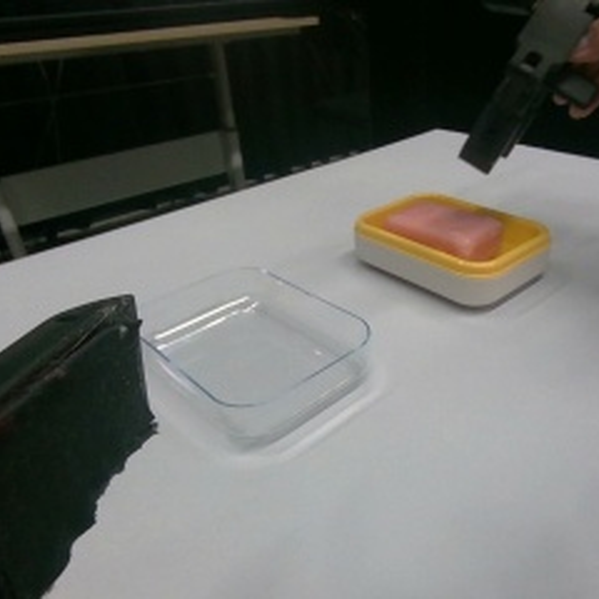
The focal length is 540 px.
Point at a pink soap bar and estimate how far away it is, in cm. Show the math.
Pixel: (460, 230)
Opposite edges: (389, 216), (501, 243)
Size in pixels = sqrt((501 - 389)**2 + (243 - 216)**2) = 115 px
Actual size ~ 8.4 cm
Depth = focal length * actual size / size in pixels = 540 * 8.4 / 115 = 39.4 cm
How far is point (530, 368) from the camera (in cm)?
31.0
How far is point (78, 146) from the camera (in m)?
1.821
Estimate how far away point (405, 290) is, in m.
0.391
